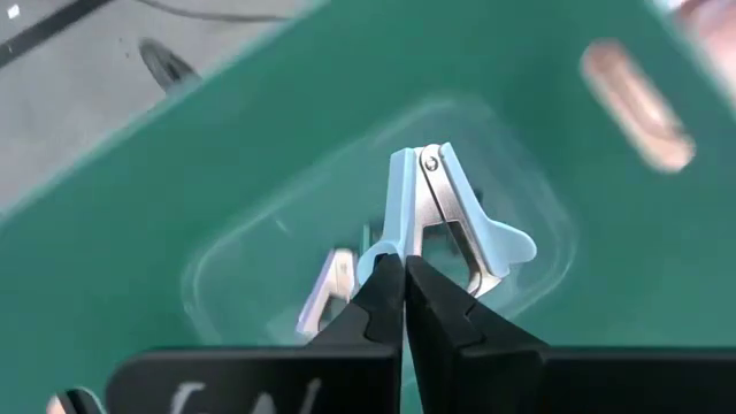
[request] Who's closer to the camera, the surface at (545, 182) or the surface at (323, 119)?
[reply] The surface at (323, 119).
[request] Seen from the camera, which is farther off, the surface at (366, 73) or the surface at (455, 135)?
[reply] My answer is the surface at (455, 135).
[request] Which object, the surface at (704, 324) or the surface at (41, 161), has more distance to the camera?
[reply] The surface at (41, 161) sits farther back.
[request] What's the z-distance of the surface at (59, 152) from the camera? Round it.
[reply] It's roughly 115 centimeters from the lens.
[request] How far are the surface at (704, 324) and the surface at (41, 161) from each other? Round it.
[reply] approx 155 centimeters
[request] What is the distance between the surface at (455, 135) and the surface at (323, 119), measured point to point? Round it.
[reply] Straight line: 9 centimeters.
